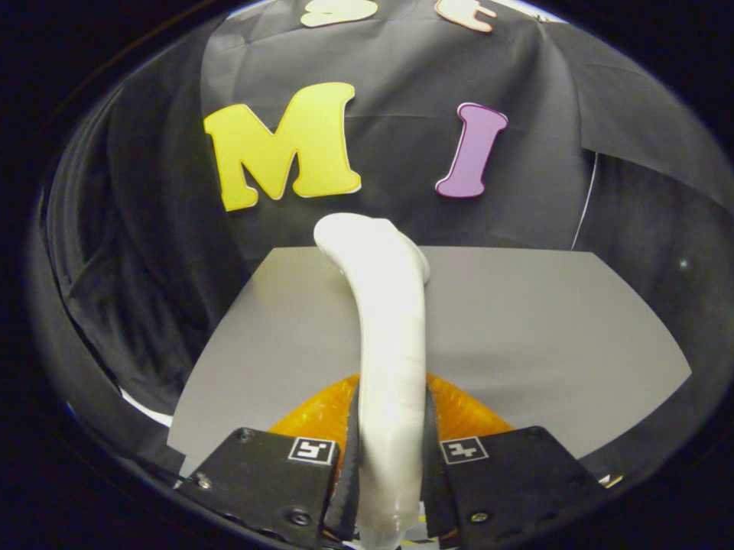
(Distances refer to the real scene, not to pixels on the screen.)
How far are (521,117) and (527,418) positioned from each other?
70.5cm

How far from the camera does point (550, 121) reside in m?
0.372

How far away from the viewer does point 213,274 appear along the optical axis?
206mm

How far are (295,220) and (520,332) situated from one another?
1.784ft

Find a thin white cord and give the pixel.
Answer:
[586,203]

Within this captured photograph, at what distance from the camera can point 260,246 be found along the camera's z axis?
604mm

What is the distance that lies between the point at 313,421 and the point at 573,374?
0.179 meters

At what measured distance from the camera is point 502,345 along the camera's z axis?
0.157 metres

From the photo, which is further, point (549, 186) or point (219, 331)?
point (549, 186)

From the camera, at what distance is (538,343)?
152mm

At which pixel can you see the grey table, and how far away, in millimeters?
[547,337], 155 millimeters

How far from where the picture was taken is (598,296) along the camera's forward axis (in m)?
0.187

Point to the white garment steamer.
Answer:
(388, 321)

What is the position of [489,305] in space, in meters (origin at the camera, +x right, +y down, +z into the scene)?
(0.109, 0.032, 0.200)

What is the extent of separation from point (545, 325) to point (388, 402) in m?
0.159

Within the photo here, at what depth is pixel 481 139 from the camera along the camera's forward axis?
0.465 metres

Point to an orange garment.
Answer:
(464,416)

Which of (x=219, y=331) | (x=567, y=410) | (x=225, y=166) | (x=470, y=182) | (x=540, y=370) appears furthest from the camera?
(x=470, y=182)

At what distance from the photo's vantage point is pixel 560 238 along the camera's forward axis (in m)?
0.575

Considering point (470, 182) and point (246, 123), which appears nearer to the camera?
point (246, 123)

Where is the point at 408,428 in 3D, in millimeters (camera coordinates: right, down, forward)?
(16, 80, 90)
